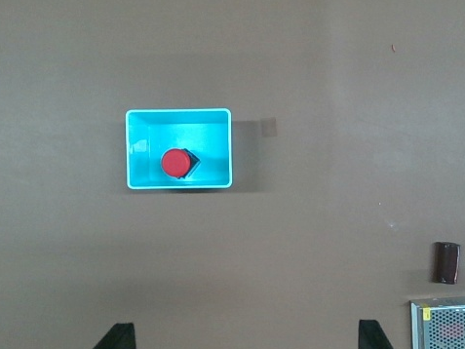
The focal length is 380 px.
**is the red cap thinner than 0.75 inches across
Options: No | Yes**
No

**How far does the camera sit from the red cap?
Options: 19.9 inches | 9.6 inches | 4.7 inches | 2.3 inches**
19.9 inches

